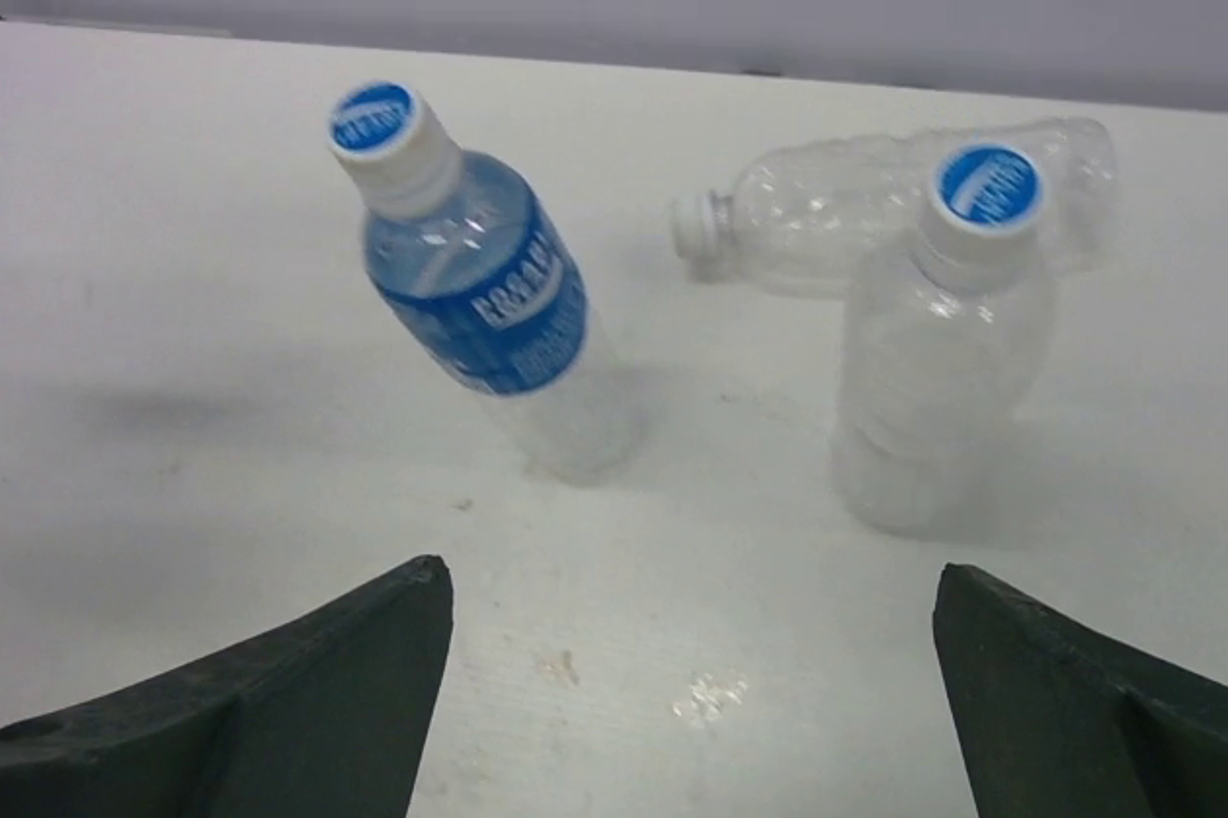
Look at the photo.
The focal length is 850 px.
Should the robot plan a narrower path for the blue-labelled bottle located at (473, 274) than for the white cap located at (393, 147)? no
Turn the picture upside down. Is the blue label located at (990, 180) now to the left or right of the white cap located at (393, 147)? left
When grasped by the same hand, would the white cap located at (393, 147) stick out further from the fingers than the blue-labelled bottle located at (473, 274)? no
Suppose you tipped the photo onto its side so its top edge faced right. Which of the plain bottle located at (951, 301) or the white cap located at (393, 147) would sit nearer the left edge? the plain bottle
Always grabbing the leftmost remaining item in view, which of the blue label located at (990, 180) or the white cap located at (393, 147) gets picked second? the blue label
Explaining to a person looking back at the camera: is the blue-labelled bottle located at (473, 274) on their left or right relative to the plain bottle located at (951, 301)? right
